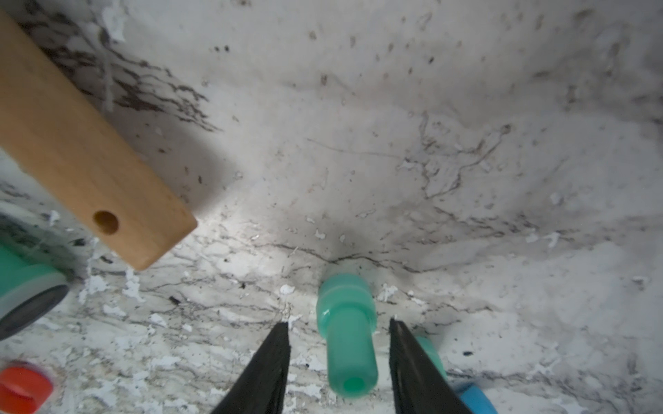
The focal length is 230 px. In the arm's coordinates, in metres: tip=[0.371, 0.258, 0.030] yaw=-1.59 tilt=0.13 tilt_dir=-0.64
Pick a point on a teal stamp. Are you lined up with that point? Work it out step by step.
Teal stamp: at (346, 340)
Going straight down, the gripper lands at: (334, 337)
Error right in the picture ≈ 0.004 m
Error up in the picture ≈ 0.009 m
Picture right, in the arm's axes = (cos(yaw), sin(yaw)) = (cos(-1.59), sin(-1.59)) = (-0.019, -1.000)
Picture up, in the arm's axes = (-sin(yaw), cos(yaw)) = (1.000, -0.019)
Move = error right × picture right + error up × picture up = 0.004 × (-0.019, -1.000) + 0.009 × (1.000, -0.019) = (0.009, -0.004) m
Goal = tip + move = (0.371, 0.258) + (0.009, -0.004) = (0.380, 0.254) m
Length of the move = √(0.009² + (-0.004)²) = 0.010 m
Lined up (within 0.02 m)? 0.010 < 0.02, so yes
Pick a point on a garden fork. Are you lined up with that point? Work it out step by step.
Garden fork: at (90, 171)
Going straight down, the gripper lands at: (334, 337)
Error right in the picture ≈ -0.066 m
Error up in the picture ≈ 0.067 m
Picture right, in the arm's axes = (cos(yaw), sin(yaw)) = (cos(-1.59), sin(-1.59)) = (-0.019, -1.000)
Picture up, in the arm's axes = (-sin(yaw), cos(yaw)) = (1.000, -0.019)
Move = error right × picture right + error up × picture up = -0.066 × (-0.019, -1.000) + 0.067 × (1.000, -0.019) = (0.068, 0.065) m
Goal = tip + move = (0.371, 0.258) + (0.068, 0.065) = (0.439, 0.323) m
Length of the move = √(0.068² + 0.065²) = 0.094 m
Lined up (within 0.02 m)? 0.094 ≥ 0.02, so no
